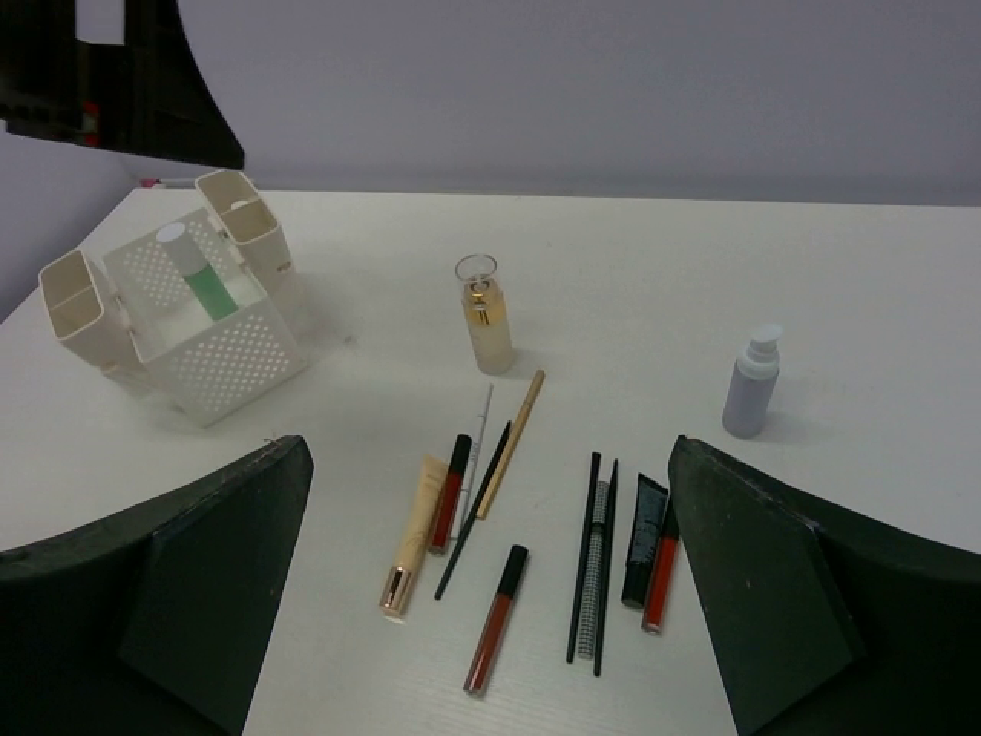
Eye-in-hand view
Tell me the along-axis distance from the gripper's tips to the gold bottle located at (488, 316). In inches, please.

11.3

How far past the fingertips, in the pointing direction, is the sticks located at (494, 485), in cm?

16.4

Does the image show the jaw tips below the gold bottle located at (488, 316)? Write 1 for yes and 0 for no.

1

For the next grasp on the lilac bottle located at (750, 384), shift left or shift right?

right

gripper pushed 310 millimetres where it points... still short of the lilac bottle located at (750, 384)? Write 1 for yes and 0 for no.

0

